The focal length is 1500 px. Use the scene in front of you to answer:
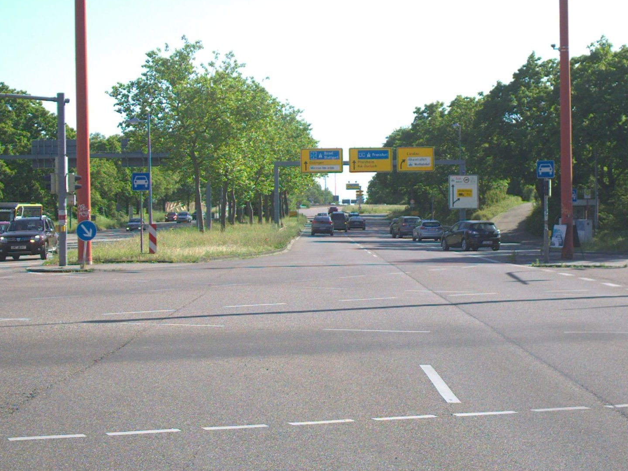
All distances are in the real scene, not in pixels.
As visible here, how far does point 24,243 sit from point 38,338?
1420 inches

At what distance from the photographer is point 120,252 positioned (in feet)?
163

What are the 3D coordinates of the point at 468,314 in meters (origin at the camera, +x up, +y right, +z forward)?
(-1.24, 2.46, 23.75)

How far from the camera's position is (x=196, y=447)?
10.2 meters

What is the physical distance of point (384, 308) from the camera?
25.1 m

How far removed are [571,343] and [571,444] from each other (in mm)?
8055

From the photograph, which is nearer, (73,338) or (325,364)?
(325,364)

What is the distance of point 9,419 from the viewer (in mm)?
11538

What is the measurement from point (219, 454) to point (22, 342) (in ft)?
28.7

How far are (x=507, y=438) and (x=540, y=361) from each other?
218 inches

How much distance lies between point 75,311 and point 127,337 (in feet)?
18.6

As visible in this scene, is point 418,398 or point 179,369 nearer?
point 418,398

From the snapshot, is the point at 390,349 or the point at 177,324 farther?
the point at 177,324

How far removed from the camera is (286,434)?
11.0 meters

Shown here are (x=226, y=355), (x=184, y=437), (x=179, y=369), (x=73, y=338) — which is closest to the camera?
(x=184, y=437)

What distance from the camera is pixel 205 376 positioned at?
1454 centimetres

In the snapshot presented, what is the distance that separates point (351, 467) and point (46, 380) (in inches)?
216

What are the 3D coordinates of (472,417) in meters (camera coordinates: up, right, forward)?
(-1.43, 1.25, 11.79)

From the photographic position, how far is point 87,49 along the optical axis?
48.2m

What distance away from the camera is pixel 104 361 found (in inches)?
633

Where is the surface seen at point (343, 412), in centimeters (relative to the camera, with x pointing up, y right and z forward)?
(-142, 23, 1206)

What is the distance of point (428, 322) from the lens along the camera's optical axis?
71.4ft

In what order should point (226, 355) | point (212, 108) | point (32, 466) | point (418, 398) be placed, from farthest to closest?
point (212, 108) > point (226, 355) > point (418, 398) > point (32, 466)
